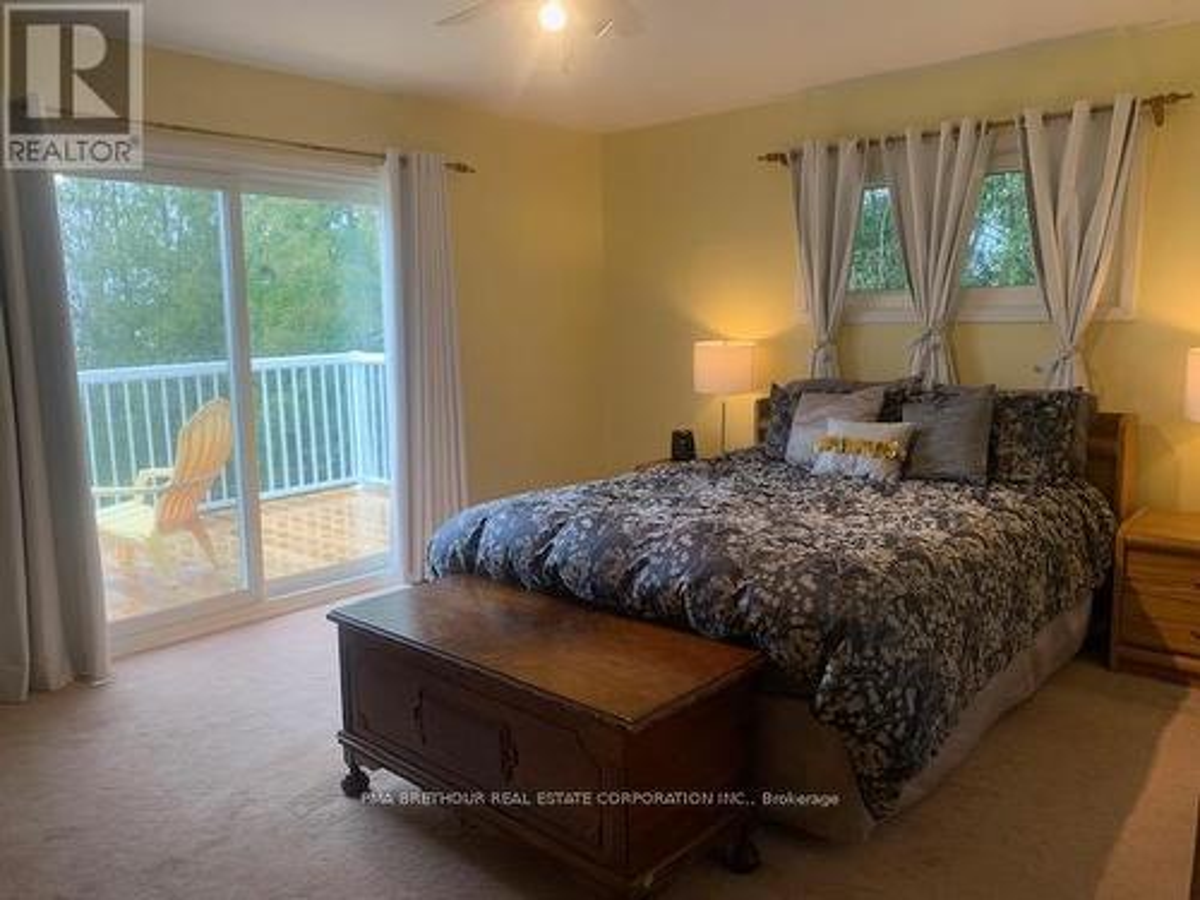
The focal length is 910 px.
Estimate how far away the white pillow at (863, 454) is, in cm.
350.8
